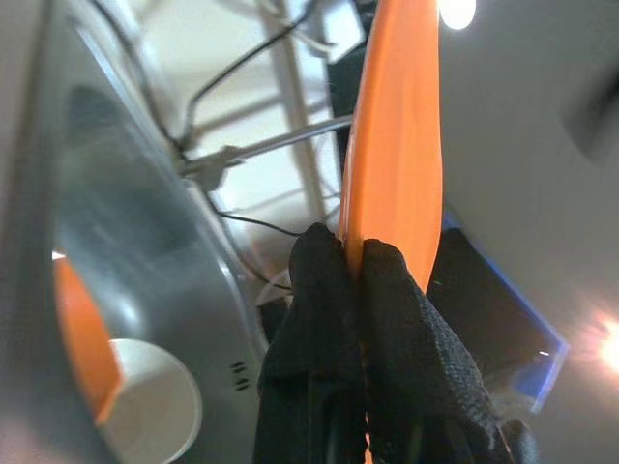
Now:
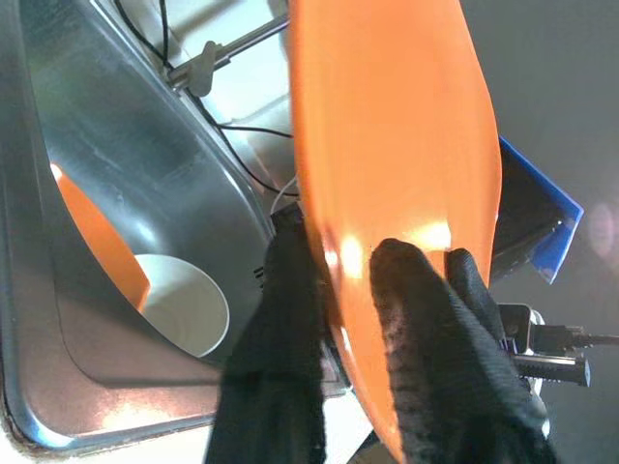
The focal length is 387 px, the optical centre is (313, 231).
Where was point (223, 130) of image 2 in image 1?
[224, 219]
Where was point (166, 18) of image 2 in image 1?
[190, 117]
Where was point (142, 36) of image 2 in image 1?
[165, 130]
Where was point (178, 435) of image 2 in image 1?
out of view
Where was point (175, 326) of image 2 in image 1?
[139, 421]
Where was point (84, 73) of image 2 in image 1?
[105, 160]
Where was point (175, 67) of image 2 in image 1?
[190, 159]
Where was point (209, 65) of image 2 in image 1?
[223, 164]
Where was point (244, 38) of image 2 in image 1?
[260, 143]
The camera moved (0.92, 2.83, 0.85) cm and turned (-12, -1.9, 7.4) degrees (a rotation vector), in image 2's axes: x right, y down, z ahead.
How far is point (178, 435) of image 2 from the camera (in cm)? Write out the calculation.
Same point in image 1: out of view, so can't triangulate
Estimated depth ≈ 16.6 cm
